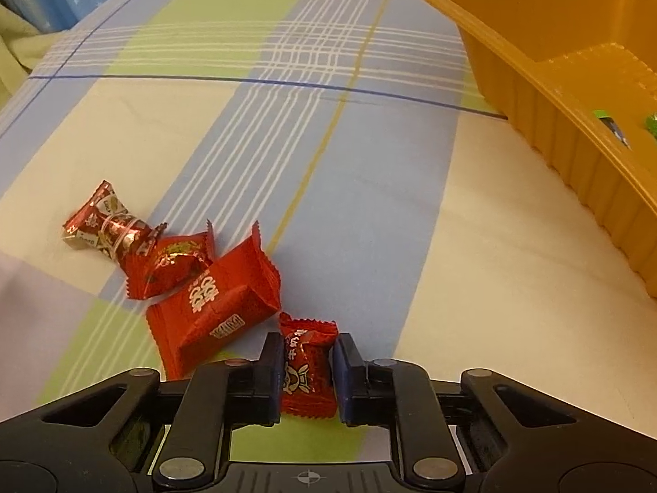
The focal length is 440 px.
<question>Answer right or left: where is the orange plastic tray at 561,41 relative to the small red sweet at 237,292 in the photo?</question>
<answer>right</answer>
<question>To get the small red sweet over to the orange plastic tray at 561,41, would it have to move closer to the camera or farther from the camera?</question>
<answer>farther</answer>
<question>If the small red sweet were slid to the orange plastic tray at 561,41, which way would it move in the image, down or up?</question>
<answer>up</answer>
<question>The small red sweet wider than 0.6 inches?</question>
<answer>Yes.</answer>
